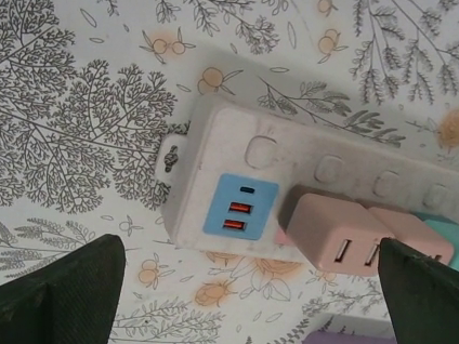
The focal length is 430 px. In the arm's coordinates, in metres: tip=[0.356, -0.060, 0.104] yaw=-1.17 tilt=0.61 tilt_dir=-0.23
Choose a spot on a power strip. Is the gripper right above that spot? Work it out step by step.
Power strip: pixel (239, 141)
Going straight down, the gripper lands at: (199, 183)
Gap right in the picture ≈ 0.021 m
Gap up in the picture ≈ 0.018 m
Picture right, in the arm's axes = (cos(yaw), sin(yaw)) = (cos(-1.17), sin(-1.17)) = (0.390, -0.921)
Picture up, in the arm's axes = (-sin(yaw), cos(yaw)) = (0.921, 0.390)
Move = gap right × picture right + gap up × picture up = 0.021 × (0.390, -0.921) + 0.018 × (0.921, 0.390) = (0.025, -0.012) m
Target = tip + move = (0.356, -0.060) + (0.025, -0.012) = (0.381, -0.072) m
Distance to move = √(0.025² + (-0.012)²) = 0.028 m
Lined up (within 0.02 m)? 0.028 ≥ 0.02, so no
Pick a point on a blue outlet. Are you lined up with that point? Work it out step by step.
Blue outlet: pixel (241, 206)
Going straight down, the gripper lands at: (199, 183)
Gap right in the picture ≈ 0.022 m
Gap up in the picture ≈ -0.016 m
Picture right, in the arm's axes = (cos(yaw), sin(yaw)) = (cos(-1.17), sin(-1.17)) = (0.390, -0.921)
Picture up, in the arm's axes = (-sin(yaw), cos(yaw)) = (0.921, 0.390)
Move = gap right × picture right + gap up × picture up = 0.022 × (0.390, -0.921) + (-0.016) × (0.921, 0.390) = (-0.006, -0.027) m
Target = tip + move = (0.356, -0.060) + (-0.006, -0.027) = (0.350, -0.087) m
Distance to move = √((-0.006)² + (-0.027)²) = 0.028 m
Lined up (within 0.02 m)? 0.028 ≥ 0.02, so no
